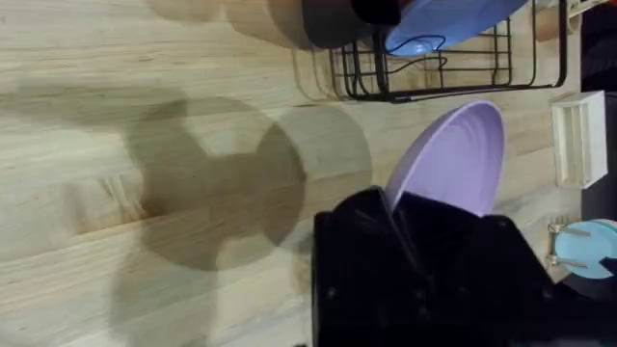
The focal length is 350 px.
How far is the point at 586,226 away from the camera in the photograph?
73.6 cm

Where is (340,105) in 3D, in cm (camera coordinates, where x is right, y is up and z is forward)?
(4.5, 9.2, 45.1)

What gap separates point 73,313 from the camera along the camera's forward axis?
310mm

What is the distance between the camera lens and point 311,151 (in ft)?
1.42

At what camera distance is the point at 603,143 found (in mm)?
801

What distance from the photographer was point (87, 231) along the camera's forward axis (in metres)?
0.31

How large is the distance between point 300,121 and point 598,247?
70.7cm

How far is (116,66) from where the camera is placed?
318 mm

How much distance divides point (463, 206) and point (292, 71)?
25.2cm

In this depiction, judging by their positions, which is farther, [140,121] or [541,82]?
[541,82]

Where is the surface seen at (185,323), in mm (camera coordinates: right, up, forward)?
(-124, -151, 362)

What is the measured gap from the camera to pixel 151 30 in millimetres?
332

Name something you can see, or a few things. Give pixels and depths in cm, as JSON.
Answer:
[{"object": "plate", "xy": [453, 159], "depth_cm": 23.2}]

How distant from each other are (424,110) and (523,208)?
355 millimetres

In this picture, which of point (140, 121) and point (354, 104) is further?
point (354, 104)

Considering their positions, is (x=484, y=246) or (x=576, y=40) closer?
(x=484, y=246)

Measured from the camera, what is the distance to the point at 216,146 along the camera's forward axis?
0.37m

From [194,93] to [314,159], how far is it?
0.526 feet
